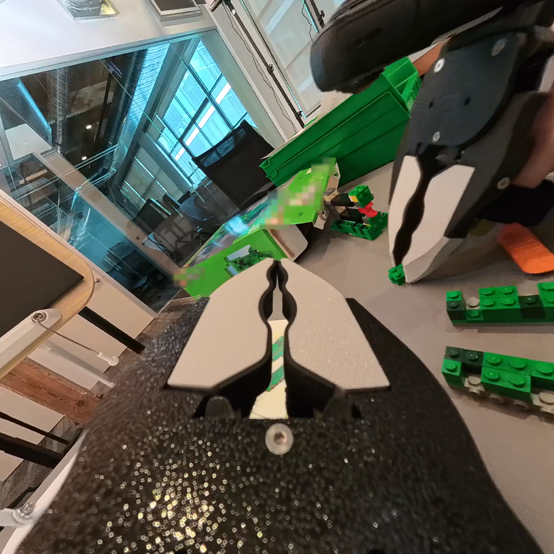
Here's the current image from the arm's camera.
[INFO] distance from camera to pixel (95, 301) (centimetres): 305.9
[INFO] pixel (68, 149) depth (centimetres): 390.9
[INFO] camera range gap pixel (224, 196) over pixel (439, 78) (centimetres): 340.0
